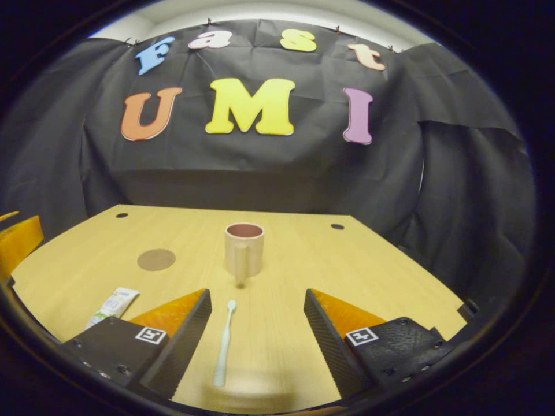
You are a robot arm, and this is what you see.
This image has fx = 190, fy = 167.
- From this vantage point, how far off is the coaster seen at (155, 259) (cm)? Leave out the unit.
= 36.3
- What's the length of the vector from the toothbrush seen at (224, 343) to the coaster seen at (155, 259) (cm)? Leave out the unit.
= 27.1
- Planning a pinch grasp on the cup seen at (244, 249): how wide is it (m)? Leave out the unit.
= 0.068
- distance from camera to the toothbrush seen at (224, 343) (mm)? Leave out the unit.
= 183
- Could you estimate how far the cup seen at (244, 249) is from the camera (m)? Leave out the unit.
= 0.294
